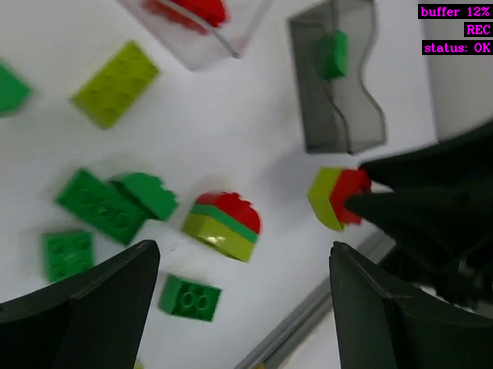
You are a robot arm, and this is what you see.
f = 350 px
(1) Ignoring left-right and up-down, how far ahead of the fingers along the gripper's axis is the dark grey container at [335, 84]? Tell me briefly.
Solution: 32.4 cm forward.
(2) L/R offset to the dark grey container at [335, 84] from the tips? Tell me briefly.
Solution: Around 11.1 cm to the right.
